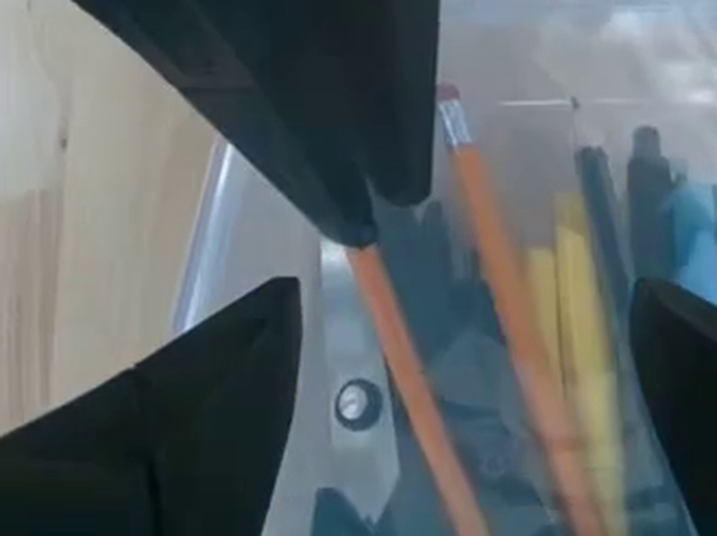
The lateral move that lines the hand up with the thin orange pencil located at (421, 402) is 0.008 metres left.
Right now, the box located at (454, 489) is 0.047 metres from the gripper tips.
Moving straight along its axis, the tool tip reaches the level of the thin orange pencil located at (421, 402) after 0.025 metres.
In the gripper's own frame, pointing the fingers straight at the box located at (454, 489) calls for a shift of 0.001 metres left and 0.045 metres down.
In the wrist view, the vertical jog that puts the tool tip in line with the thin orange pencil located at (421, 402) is 0.033 metres down.
